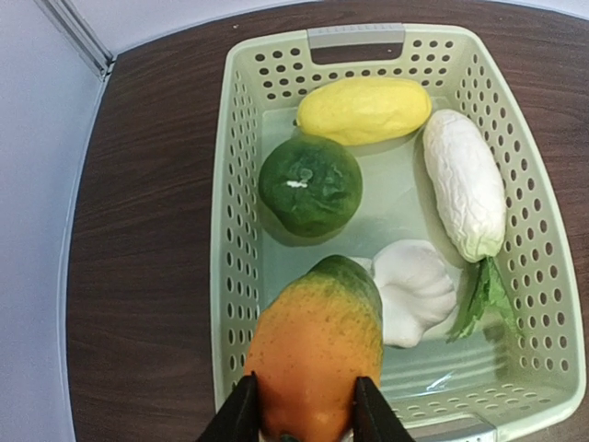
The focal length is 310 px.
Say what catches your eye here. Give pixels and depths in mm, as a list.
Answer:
- orange-and-green fruit (317,335): 91 mm
- green stem (490,284): 186 mm
- green basket (230,184): 192 mm

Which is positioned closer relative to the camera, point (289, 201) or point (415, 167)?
point (289, 201)

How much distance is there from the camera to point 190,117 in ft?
1.00

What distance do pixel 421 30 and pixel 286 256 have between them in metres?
0.22

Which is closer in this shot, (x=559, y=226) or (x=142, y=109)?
(x=559, y=226)

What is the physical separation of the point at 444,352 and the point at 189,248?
22.6 centimetres

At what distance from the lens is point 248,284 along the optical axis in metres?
0.20

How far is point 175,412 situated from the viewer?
21.5 centimetres

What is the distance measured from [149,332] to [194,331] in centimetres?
4.6

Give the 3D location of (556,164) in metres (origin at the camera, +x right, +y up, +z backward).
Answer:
(0.260, 0.067, -0.238)

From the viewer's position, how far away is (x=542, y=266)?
0.16 m

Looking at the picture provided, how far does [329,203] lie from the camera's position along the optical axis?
0.20m

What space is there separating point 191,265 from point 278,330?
0.18m

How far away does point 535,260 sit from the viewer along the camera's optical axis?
167mm

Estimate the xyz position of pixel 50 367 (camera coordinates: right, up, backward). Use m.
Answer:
(-0.268, -0.146, -0.231)

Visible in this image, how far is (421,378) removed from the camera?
0.655 feet

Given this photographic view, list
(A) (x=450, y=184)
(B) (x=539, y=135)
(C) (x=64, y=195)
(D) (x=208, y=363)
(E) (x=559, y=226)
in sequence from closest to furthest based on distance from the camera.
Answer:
(E) (x=559, y=226) → (A) (x=450, y=184) → (D) (x=208, y=363) → (B) (x=539, y=135) → (C) (x=64, y=195)

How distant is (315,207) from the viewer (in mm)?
200
